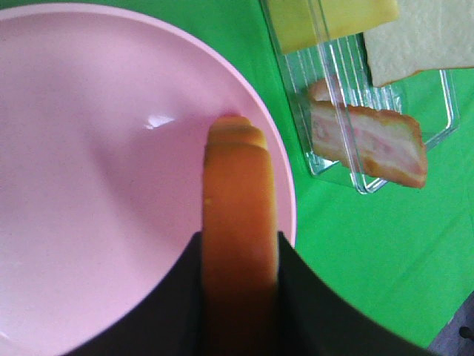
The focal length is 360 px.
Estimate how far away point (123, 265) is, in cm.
18.7
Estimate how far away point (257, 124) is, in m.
0.21
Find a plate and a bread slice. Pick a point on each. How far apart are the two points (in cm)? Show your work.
Plate: at (112, 96), depth ~ 18.0 cm
Bread slice: at (239, 271), depth ~ 8.3 cm
Difference across the image ~ 8.3 cm
Depth difference = 18.0 - 8.3 = 9.7 cm
Straight-line distance = sqrt(difference across the image**2 + depth difference**2) = sqrt(8.3**2 + 9.7**2) = 12.8 cm
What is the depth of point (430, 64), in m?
0.27
